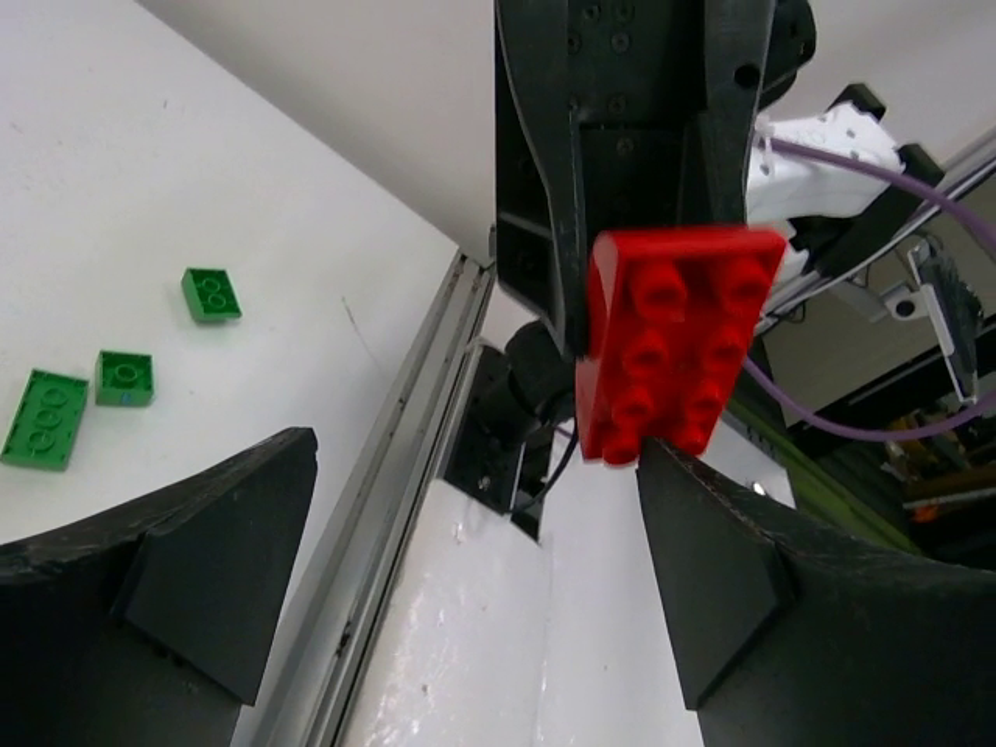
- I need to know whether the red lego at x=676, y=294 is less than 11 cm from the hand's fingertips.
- Yes.
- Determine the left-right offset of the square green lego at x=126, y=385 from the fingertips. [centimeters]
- 24.6 cm left.
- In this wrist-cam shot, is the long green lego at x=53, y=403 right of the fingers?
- No.
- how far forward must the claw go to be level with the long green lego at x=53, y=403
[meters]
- 0.144 m.
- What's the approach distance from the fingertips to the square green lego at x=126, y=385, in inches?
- 6.8 in.
